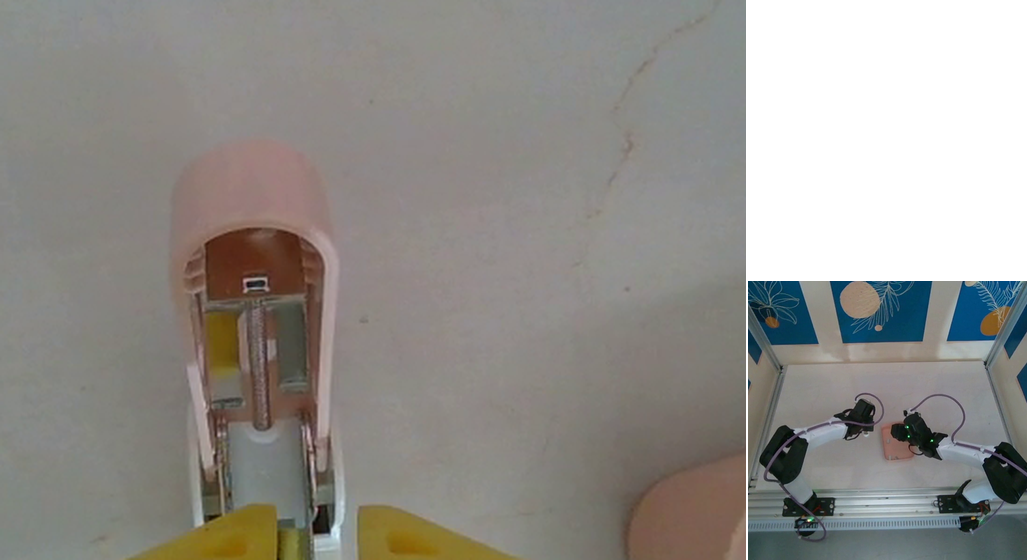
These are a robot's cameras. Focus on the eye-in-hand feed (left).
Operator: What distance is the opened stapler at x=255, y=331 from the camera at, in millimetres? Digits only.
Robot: 115
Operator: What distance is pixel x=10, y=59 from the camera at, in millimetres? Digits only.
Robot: 155
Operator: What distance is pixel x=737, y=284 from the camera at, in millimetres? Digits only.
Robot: 174
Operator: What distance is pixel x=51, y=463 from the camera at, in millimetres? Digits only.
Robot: 143
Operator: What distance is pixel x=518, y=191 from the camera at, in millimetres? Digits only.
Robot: 169
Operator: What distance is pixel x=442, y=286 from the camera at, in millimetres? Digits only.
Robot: 163
